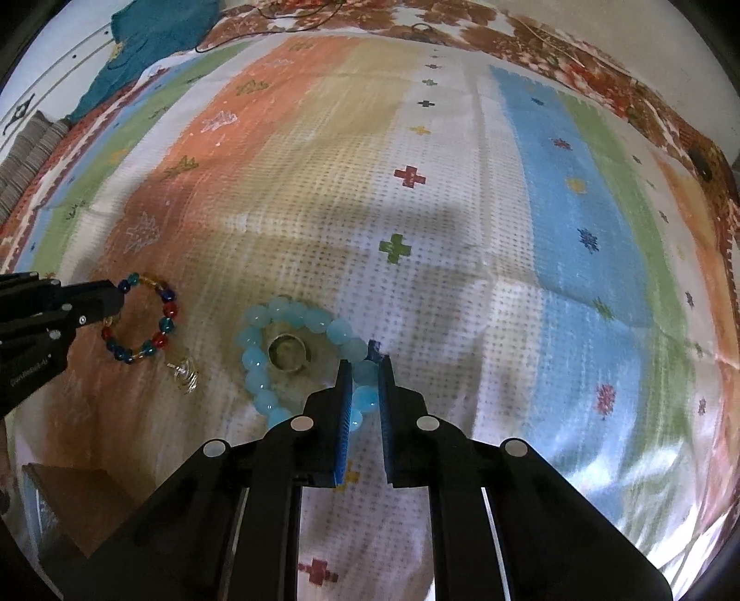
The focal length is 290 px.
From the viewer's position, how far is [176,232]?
15.8cm

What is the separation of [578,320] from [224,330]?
7.86 inches

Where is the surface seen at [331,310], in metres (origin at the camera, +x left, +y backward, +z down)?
(0.018, -0.137, 0.004)

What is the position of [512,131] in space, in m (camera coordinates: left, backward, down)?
(-0.131, -0.203, -0.157)

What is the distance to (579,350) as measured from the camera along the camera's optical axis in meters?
0.129

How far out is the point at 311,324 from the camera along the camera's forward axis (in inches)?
5.23

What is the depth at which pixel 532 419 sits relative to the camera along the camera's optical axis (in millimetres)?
117

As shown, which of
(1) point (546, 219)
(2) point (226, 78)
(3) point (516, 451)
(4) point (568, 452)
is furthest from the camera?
(2) point (226, 78)

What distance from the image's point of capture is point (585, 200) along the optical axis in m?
0.177

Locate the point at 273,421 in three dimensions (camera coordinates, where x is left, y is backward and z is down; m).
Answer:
(0.043, -0.114, 0.053)

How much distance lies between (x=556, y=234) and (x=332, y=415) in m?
0.178

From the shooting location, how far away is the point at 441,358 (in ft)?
0.420

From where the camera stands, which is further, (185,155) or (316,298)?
(185,155)

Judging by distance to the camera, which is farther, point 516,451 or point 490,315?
point 490,315

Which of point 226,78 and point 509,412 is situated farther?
point 226,78

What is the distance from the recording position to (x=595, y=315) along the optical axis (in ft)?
0.452

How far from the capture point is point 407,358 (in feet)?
0.422

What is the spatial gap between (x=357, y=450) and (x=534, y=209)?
7.23 inches

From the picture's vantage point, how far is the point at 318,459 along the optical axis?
0.222 feet

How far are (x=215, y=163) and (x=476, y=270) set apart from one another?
0.672ft

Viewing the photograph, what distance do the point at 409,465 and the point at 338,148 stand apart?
0.194 metres

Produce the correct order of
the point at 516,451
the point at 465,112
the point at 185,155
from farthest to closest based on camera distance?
the point at 465,112 → the point at 185,155 → the point at 516,451

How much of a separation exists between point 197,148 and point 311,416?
0.798ft
